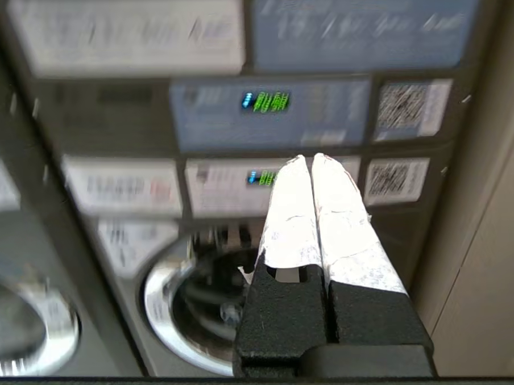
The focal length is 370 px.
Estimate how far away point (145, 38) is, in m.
0.47
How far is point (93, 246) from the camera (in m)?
0.73
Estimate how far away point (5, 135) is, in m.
0.59
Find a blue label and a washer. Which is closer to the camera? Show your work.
Blue label: at (337, 30), depth ≈ 47.6 cm
Washer: at (19, 317), depth ≈ 83.6 cm
Depths: 47.6 < 83.6
Answer: blue label
